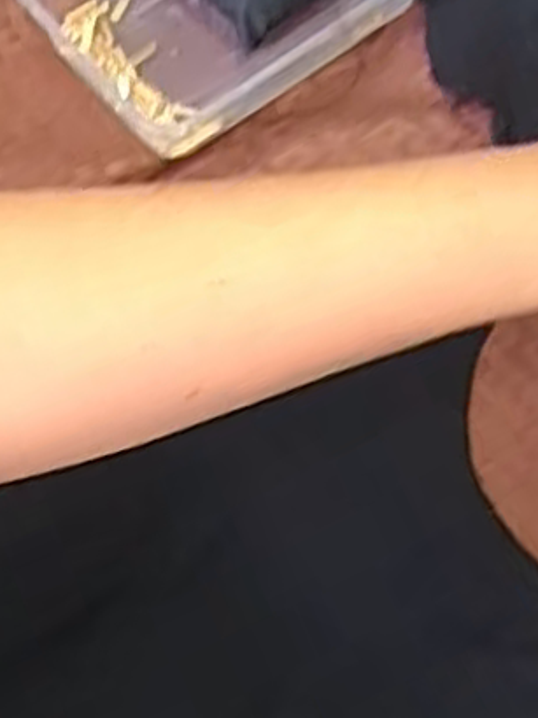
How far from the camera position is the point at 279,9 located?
521 millimetres

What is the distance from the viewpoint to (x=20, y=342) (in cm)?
26.6

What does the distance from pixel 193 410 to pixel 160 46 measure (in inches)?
11.07

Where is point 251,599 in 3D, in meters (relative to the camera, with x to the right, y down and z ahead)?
(-0.007, 0.097, 0.433)

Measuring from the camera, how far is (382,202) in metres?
0.283

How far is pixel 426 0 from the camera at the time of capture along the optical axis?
0.524m

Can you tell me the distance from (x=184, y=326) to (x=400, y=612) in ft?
0.674

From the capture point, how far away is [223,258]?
0.905ft

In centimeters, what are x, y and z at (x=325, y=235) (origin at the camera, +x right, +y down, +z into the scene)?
(1.4, -3.0, 27.9)

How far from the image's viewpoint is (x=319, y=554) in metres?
0.437

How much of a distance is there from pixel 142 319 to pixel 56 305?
0.071 feet

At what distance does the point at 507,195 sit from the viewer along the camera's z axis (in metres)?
0.291

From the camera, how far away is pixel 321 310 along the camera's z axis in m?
0.280

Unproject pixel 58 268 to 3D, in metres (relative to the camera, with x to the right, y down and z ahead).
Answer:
(-0.052, -0.022, 0.268)

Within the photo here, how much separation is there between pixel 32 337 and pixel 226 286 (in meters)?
0.050

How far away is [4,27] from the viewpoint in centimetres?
51.9
